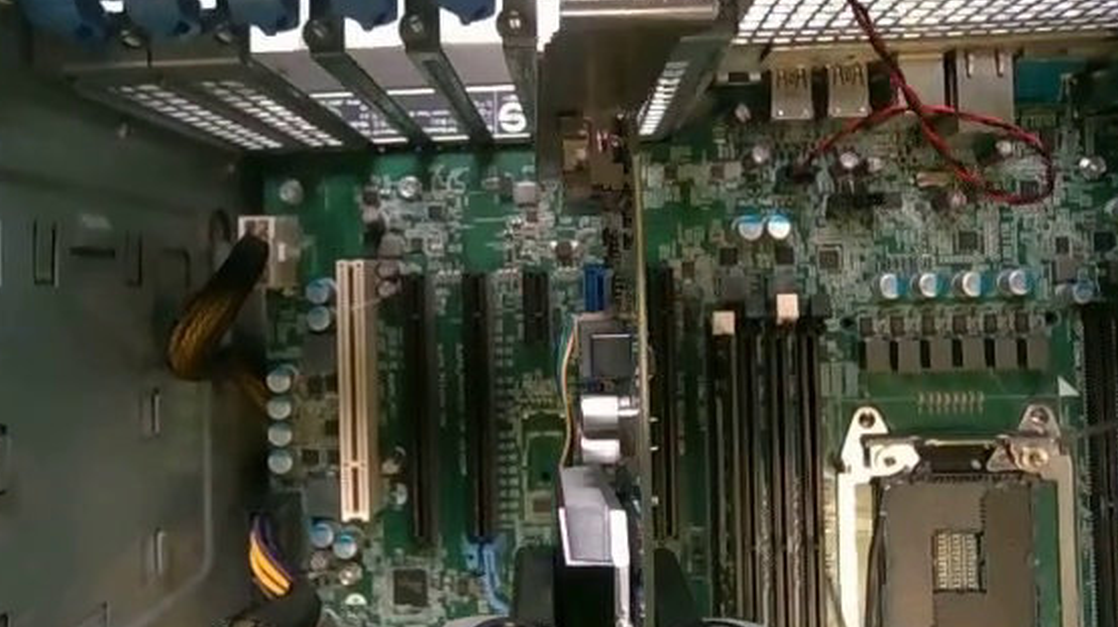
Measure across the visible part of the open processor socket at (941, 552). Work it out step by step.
Physical size ≈ 7.8 cm
Edges: (838, 555), (1076, 549)
Size in the image = √((1076 − 838)² + (555 − 549)²) = 238 px
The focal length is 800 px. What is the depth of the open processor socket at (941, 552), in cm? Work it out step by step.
Distance = focal length × physical size ÷ size in the image = 800 × 7.8 ÷ 238 = 26.2 cm
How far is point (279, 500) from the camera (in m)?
0.265
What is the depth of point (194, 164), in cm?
24.5
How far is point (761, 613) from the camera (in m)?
0.260
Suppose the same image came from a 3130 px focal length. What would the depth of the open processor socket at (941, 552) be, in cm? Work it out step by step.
Distance = focal length × physical size ÷ size in the image = 3130 × 7.8 ÷ 238 = 102.6 cm
